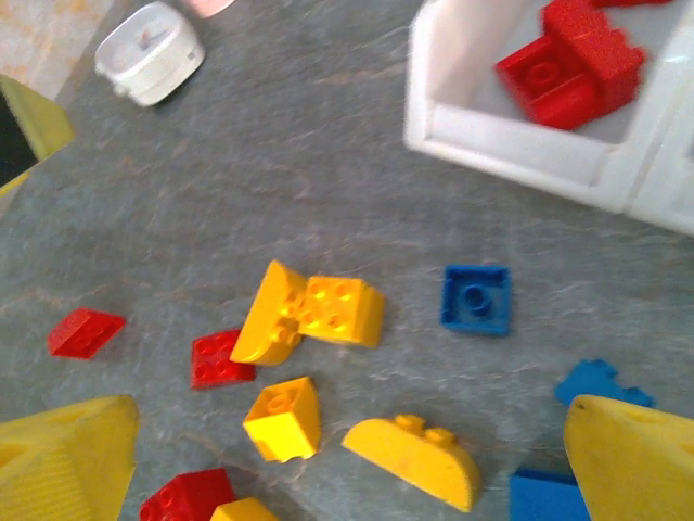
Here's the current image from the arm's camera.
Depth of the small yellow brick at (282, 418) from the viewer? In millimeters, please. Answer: 225 mm
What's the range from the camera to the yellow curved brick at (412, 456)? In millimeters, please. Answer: 190 mm
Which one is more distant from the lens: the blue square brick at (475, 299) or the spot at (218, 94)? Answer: the spot at (218, 94)
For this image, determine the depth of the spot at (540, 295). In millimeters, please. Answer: 219 mm
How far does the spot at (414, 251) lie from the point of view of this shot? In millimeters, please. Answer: 258 mm
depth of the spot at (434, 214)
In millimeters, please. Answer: 260 mm
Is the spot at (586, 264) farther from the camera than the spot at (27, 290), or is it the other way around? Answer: the spot at (27, 290)
